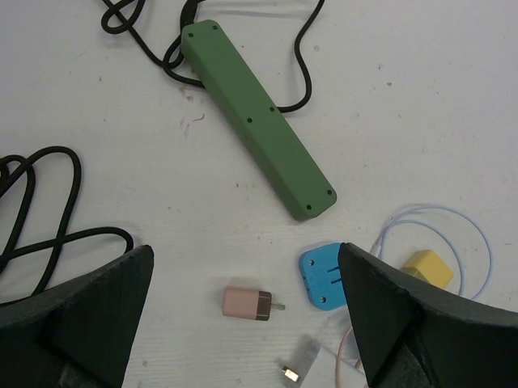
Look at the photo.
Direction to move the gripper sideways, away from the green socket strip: left.
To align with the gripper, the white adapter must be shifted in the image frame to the left.
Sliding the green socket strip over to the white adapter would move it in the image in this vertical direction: down.
